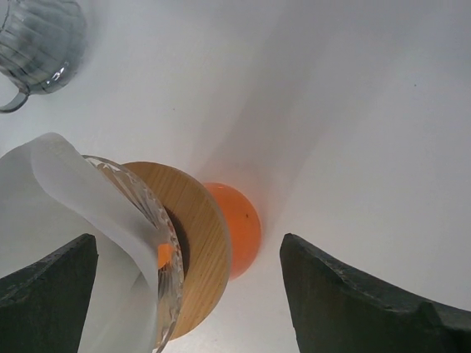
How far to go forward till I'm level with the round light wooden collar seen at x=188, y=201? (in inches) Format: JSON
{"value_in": 1.4}

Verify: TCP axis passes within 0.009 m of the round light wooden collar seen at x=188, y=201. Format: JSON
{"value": false}

